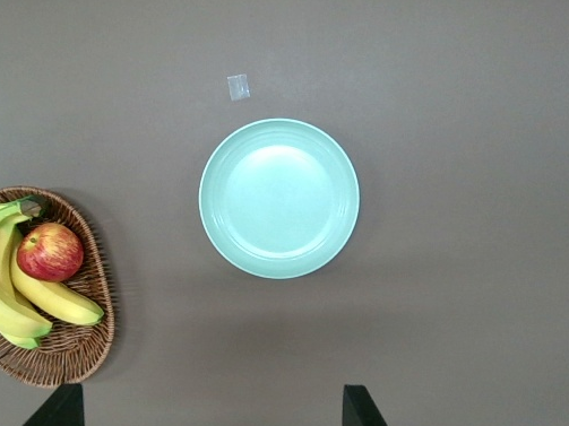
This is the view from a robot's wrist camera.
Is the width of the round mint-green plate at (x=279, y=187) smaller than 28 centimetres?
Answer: yes
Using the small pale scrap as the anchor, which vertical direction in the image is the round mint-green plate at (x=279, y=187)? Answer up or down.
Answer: down
